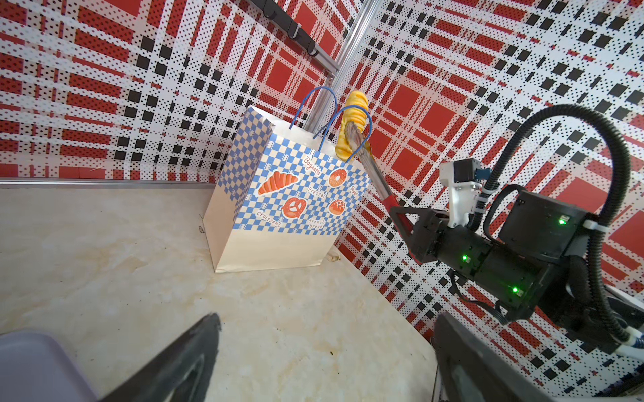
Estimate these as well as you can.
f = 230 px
**Report the depth value at point <521, 63>. Tell me briefly.**
The distance between the lens and point <521, 63> is 0.549 meters.

**i need the depth for point <334, 308>
Tell me briefly.**
The distance from the camera to point <334, 308> is 0.527 meters.

**If I'm looking through this camera, how far away is point <194, 388>? Tell me briefly.**
The camera's distance to point <194, 388> comes out to 0.079 meters.

**Depth to point <212, 89>, please. Tell me briefly.**
Looking through the camera, point <212, 89> is about 0.553 meters away.

**how far away is point <84, 359> from the camera in this shot
Tell me briefly.**
The distance between the lens and point <84, 359> is 0.255 meters.

**What's the camera's distance to point <62, 145>? Tell me briefly.**
The range from the camera to point <62, 145> is 0.428 meters.

